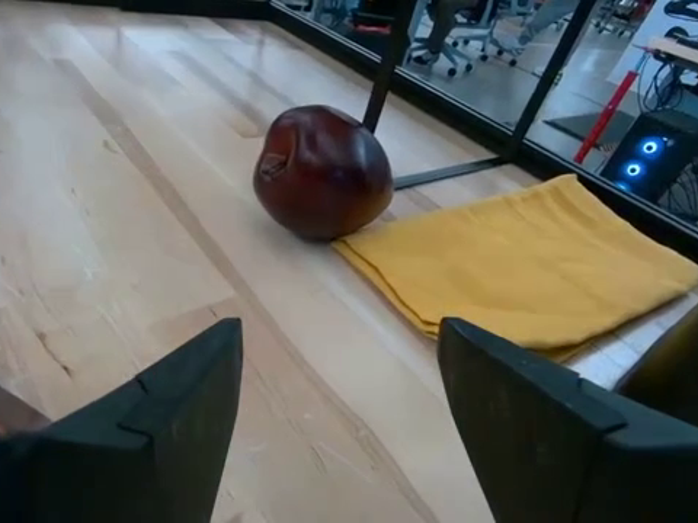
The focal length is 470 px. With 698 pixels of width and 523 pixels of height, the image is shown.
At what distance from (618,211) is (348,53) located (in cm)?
33.0

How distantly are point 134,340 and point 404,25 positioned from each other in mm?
205

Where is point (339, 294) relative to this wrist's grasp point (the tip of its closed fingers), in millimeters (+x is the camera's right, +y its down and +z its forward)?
(-5, -2, 124)

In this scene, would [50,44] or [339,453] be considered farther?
[50,44]

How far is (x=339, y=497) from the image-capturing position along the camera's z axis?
15.5 centimetres

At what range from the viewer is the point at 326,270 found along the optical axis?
0.801 ft

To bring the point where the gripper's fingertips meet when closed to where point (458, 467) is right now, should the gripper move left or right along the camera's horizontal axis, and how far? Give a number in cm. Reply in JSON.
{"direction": "right", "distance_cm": 4.0}

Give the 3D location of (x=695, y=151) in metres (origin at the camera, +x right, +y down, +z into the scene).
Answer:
(1.663, -0.530, 2.430)

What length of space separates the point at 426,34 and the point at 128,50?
3.55 m

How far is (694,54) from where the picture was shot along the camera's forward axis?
94.47 inches

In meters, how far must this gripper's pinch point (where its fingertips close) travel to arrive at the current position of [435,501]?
0.09

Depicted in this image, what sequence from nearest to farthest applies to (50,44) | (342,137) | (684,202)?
(342,137) → (50,44) → (684,202)

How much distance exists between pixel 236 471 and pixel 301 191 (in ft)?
0.44

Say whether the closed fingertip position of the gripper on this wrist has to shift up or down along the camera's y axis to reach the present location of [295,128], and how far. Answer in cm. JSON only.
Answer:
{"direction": "up", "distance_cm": 8.5}

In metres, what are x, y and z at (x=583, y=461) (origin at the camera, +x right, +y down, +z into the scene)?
(0.030, 0.026, 0.065)

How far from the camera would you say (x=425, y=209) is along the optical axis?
32.6 cm

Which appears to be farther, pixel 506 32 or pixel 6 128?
pixel 506 32

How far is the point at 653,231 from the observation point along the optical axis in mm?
371

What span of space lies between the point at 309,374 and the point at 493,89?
3786mm

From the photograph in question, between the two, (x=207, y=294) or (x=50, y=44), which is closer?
(x=207, y=294)

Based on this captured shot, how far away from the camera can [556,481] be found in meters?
0.07

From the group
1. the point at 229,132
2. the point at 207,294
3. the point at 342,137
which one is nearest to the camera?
the point at 207,294

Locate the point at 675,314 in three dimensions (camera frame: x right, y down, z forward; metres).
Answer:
(0.194, 0.032, 0.300)

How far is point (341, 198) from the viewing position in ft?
0.78

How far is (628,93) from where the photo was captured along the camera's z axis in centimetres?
282.5

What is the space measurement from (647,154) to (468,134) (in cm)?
235.7

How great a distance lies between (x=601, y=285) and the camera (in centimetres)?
29.1
